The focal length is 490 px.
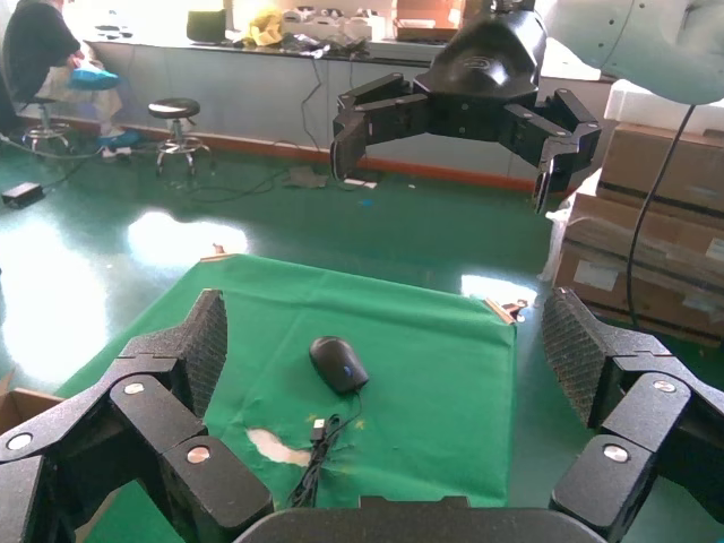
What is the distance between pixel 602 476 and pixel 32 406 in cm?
62.1

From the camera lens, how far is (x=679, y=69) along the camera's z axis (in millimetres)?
573

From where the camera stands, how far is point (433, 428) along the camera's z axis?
0.631 m

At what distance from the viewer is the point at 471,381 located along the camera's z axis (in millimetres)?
703

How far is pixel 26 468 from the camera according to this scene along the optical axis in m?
0.082

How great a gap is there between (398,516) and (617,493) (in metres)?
0.034

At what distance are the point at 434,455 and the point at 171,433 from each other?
555mm

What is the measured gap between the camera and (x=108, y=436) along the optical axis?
0.318 ft

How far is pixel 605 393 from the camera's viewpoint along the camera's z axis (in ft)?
0.395

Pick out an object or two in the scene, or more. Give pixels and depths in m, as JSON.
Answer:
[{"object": "mouse", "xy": [338, 363], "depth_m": 0.676}]

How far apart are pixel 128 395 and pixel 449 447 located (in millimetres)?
564

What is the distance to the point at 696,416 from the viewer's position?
10.3 cm

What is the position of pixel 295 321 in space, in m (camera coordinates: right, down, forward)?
(-0.108, 0.082, 0.798)

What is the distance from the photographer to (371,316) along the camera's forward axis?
0.817m

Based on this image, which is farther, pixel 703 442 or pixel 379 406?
pixel 379 406

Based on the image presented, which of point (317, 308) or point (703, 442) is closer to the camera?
point (703, 442)

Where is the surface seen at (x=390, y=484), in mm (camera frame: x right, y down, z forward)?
(33, 245, 561)

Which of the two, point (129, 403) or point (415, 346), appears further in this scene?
point (415, 346)
